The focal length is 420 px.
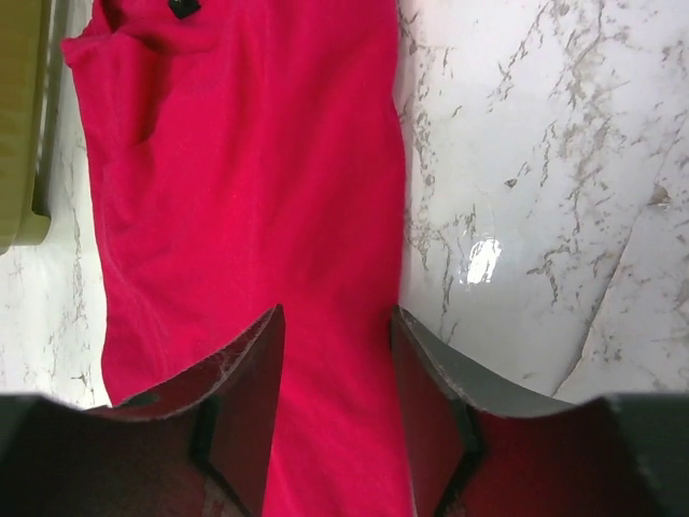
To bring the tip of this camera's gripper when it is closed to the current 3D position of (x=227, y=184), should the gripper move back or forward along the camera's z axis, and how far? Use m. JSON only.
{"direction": "forward", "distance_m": 0.044}

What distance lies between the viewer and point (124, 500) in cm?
4.6

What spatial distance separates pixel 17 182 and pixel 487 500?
386 mm

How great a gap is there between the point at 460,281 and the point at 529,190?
3.5 cm

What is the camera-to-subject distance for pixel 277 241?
0.16m

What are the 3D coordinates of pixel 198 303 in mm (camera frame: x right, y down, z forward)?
(-72, 22, 210)

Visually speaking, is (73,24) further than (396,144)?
Yes

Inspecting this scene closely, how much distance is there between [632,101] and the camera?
107 mm

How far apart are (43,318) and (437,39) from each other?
0.41 metres

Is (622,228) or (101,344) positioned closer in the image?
(622,228)

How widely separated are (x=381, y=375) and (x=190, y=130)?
0.477ft

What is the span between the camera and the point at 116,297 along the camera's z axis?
10.46 inches

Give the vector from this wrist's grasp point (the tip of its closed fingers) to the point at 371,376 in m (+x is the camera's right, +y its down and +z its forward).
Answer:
(0.013, 0.022, 0.006)

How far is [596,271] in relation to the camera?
0.375ft

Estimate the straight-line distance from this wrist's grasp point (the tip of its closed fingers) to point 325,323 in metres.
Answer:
0.01

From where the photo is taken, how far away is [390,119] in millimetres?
146

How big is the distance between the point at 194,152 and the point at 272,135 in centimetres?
6.0

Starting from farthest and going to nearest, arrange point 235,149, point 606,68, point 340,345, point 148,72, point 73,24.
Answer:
point 73,24, point 148,72, point 235,149, point 340,345, point 606,68

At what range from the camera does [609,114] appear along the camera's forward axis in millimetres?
110

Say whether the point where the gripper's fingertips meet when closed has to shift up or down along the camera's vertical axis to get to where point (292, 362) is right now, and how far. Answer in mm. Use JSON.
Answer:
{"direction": "down", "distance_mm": 21}

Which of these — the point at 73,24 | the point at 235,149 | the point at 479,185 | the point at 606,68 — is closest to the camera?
the point at 606,68

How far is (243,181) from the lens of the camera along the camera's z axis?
0.19 meters

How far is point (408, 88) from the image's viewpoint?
145 millimetres

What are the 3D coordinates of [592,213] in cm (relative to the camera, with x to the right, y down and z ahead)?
(6.8, -1.2, 11.4)

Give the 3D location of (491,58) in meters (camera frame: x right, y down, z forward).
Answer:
(0.045, -0.061, 0.127)

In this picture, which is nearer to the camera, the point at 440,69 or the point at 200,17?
the point at 440,69

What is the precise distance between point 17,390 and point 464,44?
53.7 centimetres
